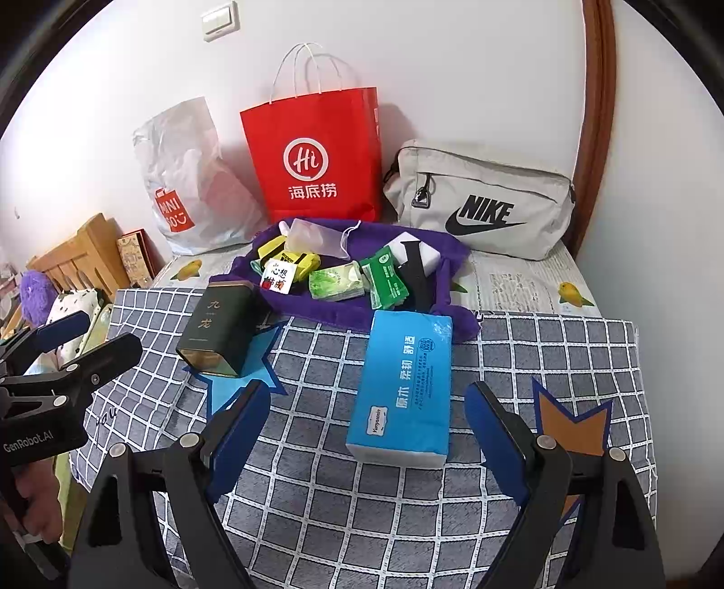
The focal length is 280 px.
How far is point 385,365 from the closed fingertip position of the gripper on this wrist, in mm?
136

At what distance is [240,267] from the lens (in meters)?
0.430

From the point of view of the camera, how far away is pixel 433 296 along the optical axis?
38.6 centimetres

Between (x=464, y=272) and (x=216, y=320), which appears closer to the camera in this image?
(x=216, y=320)

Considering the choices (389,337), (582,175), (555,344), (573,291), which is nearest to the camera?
(389,337)

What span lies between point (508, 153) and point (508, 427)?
504 mm

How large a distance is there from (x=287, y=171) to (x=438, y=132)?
1.042ft

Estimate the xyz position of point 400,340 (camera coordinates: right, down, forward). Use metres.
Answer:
(0.033, 0.033, 0.280)

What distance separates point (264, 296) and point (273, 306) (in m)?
0.021

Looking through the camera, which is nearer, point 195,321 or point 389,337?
point 389,337

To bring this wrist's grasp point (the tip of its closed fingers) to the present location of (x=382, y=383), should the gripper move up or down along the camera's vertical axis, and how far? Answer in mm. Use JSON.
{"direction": "down", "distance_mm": 32}

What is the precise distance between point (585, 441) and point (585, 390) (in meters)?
0.073

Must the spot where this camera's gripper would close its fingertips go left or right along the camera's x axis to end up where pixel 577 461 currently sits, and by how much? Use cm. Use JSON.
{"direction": "right", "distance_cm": 6.4}

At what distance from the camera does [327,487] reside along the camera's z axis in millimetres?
232

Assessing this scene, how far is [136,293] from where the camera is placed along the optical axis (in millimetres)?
433

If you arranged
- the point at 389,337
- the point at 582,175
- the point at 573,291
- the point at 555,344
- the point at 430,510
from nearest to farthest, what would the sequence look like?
the point at 430,510 → the point at 389,337 → the point at 555,344 → the point at 573,291 → the point at 582,175

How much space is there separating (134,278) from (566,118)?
4.550 feet

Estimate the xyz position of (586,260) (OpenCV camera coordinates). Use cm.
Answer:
(55.3, -12.1, 53.6)

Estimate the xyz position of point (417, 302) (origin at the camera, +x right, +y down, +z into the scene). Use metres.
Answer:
(0.066, -0.008, 0.361)

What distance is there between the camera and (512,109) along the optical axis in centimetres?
41.5

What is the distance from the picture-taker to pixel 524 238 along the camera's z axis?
425mm

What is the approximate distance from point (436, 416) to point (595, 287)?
1.917 feet

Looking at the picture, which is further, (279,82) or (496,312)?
(279,82)

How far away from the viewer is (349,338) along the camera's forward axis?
360 millimetres

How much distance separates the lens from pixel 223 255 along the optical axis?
525mm

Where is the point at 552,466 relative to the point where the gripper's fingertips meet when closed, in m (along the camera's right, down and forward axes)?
(0.051, 0.008, -0.073)

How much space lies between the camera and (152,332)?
0.389 m
